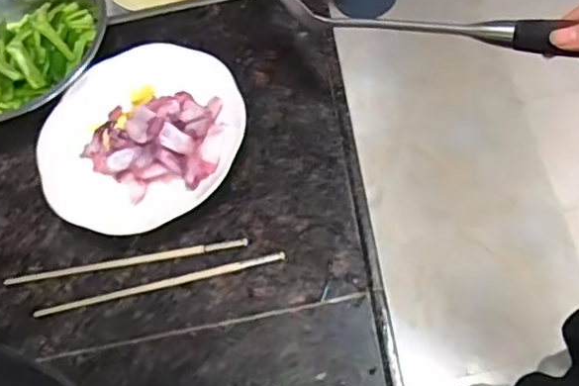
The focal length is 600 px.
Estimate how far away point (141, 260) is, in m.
0.573
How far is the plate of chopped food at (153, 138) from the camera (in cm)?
61.9
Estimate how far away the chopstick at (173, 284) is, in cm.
56.1
